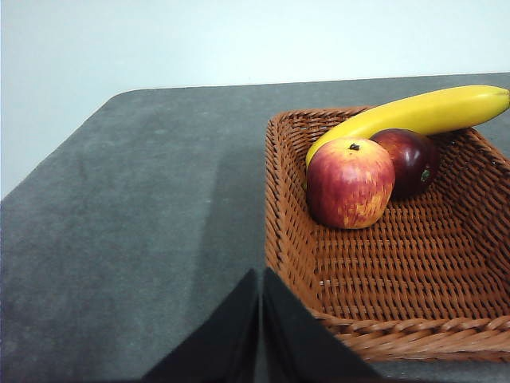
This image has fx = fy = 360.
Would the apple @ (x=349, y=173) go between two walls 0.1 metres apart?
Yes
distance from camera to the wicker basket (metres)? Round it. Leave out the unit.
0.26
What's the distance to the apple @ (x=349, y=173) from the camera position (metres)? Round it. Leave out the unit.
0.27
